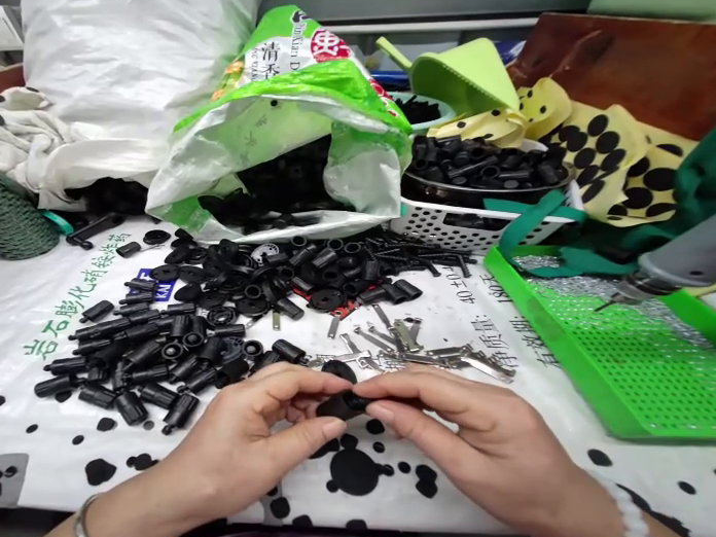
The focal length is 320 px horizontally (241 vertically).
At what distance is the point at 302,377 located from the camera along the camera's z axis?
20.3 centimetres

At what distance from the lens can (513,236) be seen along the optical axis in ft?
1.30

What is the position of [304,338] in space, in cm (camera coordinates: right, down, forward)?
(-5.5, 9.3, 32.2)

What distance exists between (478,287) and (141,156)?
1.501ft

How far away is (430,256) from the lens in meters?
0.45

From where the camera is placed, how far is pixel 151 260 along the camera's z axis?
14.82 inches

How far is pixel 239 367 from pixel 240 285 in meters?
0.12

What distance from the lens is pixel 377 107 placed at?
306 mm

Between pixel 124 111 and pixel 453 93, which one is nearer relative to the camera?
pixel 124 111

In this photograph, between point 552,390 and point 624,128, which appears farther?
point 624,128

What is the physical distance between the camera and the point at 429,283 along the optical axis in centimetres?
41.8

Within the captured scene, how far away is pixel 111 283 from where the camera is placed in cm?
33.3

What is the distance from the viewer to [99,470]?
197 millimetres

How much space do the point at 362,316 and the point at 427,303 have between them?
7.7 cm

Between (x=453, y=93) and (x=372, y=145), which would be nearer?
(x=372, y=145)

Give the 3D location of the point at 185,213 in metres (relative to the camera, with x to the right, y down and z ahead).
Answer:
(-0.218, -0.095, 0.366)

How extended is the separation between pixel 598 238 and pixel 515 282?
13.9 cm

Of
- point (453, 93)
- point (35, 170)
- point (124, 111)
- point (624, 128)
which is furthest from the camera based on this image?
point (453, 93)

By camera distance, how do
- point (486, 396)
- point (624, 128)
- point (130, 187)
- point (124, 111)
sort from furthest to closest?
point (624, 128) → point (130, 187) → point (124, 111) → point (486, 396)

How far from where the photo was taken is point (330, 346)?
0.32 m

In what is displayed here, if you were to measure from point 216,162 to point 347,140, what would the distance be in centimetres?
13.3

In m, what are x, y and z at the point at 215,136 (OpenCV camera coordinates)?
(-0.127, -0.159, 0.263)

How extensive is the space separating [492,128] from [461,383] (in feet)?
1.79
